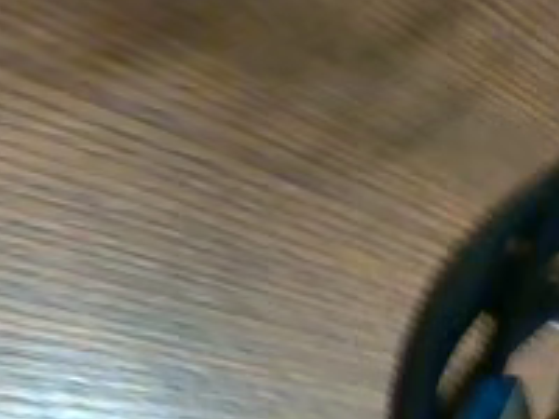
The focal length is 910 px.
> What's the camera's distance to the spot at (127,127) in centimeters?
14.1 centimetres
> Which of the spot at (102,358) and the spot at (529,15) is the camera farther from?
the spot at (529,15)
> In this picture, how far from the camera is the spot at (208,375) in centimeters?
16.2 centimetres
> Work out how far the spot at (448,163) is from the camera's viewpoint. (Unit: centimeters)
18.5 centimetres
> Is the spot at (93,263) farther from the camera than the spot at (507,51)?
nope
